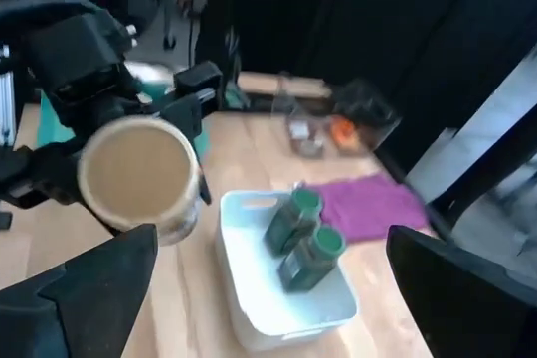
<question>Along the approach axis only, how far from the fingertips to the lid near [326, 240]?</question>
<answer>24.7 cm</answer>
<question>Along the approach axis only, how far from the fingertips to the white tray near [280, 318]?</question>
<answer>23.6 cm</answer>
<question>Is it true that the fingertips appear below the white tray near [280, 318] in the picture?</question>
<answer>No</answer>
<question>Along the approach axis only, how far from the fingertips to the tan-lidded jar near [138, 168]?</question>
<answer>6.9 cm</answer>
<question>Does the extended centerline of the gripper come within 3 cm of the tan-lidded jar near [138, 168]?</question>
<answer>No</answer>
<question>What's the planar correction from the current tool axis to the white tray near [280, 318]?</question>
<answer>Right 4.1 cm and down 26.0 cm</answer>
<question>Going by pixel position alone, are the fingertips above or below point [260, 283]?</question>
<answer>Above</answer>
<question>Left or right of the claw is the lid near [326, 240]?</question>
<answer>Right</answer>
